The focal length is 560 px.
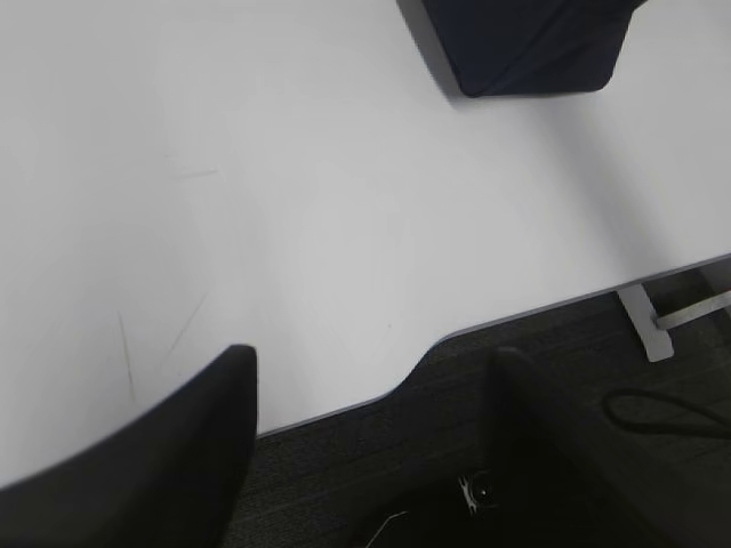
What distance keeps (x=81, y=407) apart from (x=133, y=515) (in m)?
0.303

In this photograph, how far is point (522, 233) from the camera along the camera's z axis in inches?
15.54

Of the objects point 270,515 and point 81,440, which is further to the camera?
point 270,515

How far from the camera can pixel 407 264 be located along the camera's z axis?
14.87 inches

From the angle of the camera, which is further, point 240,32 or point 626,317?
point 626,317

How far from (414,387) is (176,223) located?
876mm

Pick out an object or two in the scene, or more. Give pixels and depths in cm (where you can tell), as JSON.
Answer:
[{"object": "table leg", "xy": [645, 325], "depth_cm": 123.7}, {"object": "cable", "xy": [663, 412]}]

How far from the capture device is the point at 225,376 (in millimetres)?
99

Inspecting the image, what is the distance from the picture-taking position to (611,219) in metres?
0.406

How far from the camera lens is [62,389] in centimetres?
32.5

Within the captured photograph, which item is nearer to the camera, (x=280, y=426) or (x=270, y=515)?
(x=280, y=426)

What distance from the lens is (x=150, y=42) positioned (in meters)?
0.438

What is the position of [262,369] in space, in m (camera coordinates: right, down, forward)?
(-0.063, 0.069, 0.340)

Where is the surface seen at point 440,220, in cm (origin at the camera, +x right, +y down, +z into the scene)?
(5.2, -2.4, 39.4)

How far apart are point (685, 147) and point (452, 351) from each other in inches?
32.46

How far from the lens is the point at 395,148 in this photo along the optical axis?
416 mm

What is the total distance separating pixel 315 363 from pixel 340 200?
0.384ft

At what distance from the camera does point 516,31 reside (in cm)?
41.6
